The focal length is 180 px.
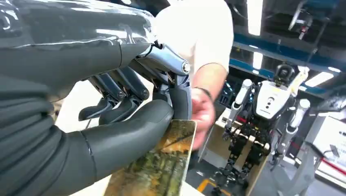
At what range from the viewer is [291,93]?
5.534ft

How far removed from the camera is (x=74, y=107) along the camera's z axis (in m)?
0.519

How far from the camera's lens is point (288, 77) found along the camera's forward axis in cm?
178.7

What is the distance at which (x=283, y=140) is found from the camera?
1.718 m

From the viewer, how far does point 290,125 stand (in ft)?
5.528
